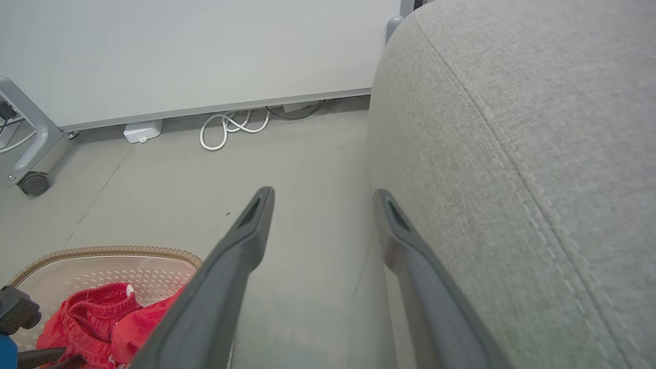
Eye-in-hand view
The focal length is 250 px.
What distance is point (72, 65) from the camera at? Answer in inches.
about 21.5in
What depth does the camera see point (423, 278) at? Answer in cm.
about 6.6cm
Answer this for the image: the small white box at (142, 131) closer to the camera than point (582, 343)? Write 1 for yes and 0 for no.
0
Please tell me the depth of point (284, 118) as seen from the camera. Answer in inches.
about 28.5in
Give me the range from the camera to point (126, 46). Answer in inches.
about 20.7in
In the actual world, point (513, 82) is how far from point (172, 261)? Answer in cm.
about 37.6cm
